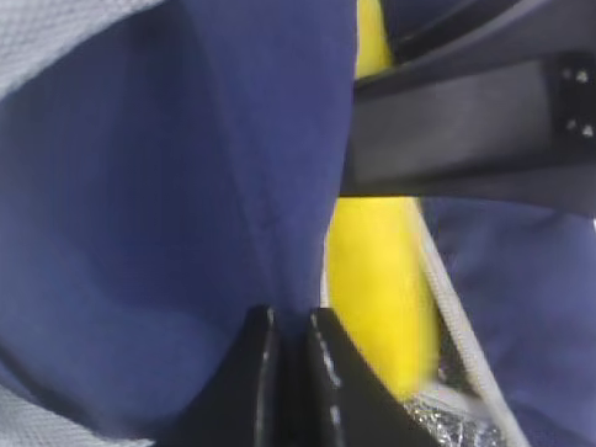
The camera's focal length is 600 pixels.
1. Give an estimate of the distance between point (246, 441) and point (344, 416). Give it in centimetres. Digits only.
1.4
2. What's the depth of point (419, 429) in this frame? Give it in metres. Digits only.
0.079
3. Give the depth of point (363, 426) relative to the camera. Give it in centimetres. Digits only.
7.9
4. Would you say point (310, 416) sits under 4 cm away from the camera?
No
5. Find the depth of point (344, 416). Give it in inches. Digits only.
3.2
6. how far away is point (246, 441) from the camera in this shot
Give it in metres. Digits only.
0.075
